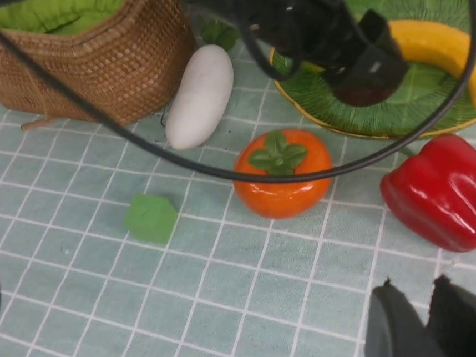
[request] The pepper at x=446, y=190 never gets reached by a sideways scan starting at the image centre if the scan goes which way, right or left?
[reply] left
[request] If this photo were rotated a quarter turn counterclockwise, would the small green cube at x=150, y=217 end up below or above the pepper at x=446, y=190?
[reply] below
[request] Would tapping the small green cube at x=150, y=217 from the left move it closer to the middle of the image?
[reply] yes
